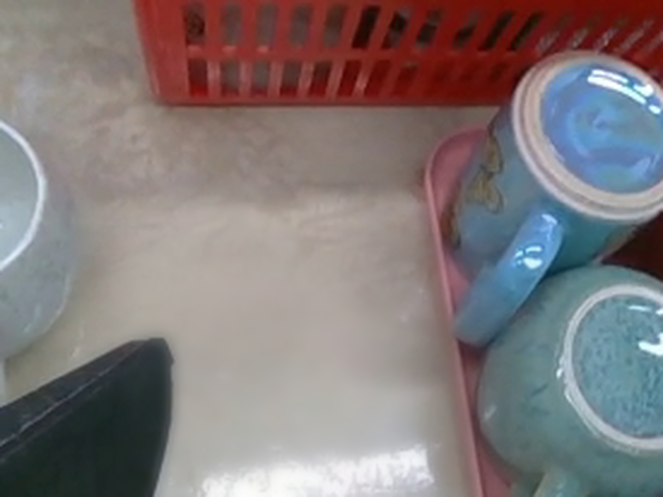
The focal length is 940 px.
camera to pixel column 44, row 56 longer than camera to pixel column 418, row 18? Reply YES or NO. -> YES
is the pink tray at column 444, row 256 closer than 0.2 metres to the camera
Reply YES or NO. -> NO
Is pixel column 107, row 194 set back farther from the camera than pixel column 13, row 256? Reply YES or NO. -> YES
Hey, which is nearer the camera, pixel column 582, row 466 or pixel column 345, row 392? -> pixel column 582, row 466
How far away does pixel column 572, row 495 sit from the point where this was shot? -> 0.373 metres
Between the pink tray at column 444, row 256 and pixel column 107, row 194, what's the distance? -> 0.165 metres
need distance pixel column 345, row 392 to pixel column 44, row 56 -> 0.222 metres
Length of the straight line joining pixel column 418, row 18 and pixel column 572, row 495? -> 0.213 metres
